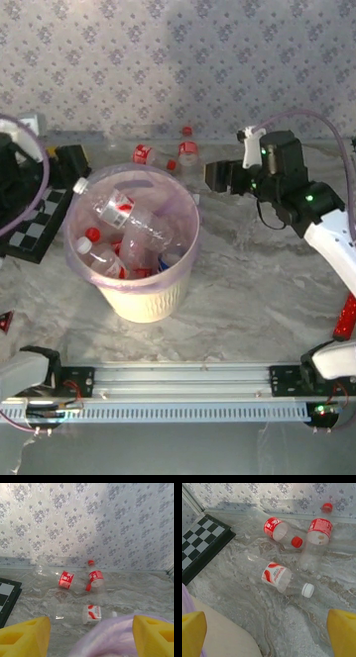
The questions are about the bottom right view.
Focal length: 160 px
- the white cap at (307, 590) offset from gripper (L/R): right by 10 cm
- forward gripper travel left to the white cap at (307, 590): 23 cm
